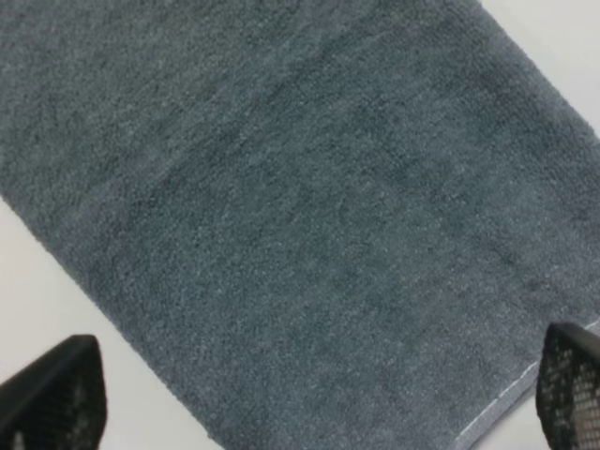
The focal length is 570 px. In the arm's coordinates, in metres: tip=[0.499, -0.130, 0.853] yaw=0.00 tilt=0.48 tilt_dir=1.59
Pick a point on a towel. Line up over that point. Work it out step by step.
Towel: pixel (300, 197)
Spot straight below the gripper: (303, 330)
Error right in the picture: about -0.002 m
Error up in the picture: about 0.045 m
Picture right, in the arm's axes = (cos(yaw), sin(yaw)) = (cos(0.00), sin(0.00)) = (1.000, 0.000)
Picture up, in the arm's axes = (-sin(yaw), cos(yaw)) = (0.000, 1.000)
Move = error right * picture right + error up * picture up = -0.002 * (1.000, 0.000) + 0.045 * (0.000, 1.000) = (-0.002, 0.045) m
New position = tip + move = (0.499, -0.130) + (-0.002, 0.045) = (0.497, -0.085) m
Distance to move = sqrt((-0.002)^2 + 0.045^2) = 0.045 m
Lined up before moving (within 0.02 m)? 0.045 >= 0.02, so no
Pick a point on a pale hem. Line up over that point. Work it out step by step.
Pale hem: pixel (506, 406)
Spot straight below the gripper: (303, 330)
Error right in the picture: about 0.069 m
Error up in the picture: about -0.025 m
Picture right, in the arm's axes = (cos(yaw), sin(yaw)) = (cos(0.00), sin(0.00)) = (1.000, 0.000)
Picture up, in the arm's axes = (-sin(yaw), cos(yaw)) = (0.000, 1.000)
Move = error right * picture right + error up * picture up = 0.069 * (1.000, 0.000) + (-0.025) * (0.000, 1.000) = (0.069, -0.025) m
New position = tip + move = (0.499, -0.130) + (0.069, -0.025) = (0.568, -0.155) m
Distance to move = sqrt(0.069^2 + (-0.025)^2) = 0.073 m
Lined up before moving (within 0.02 m)? 0.073 >= 0.02, so no
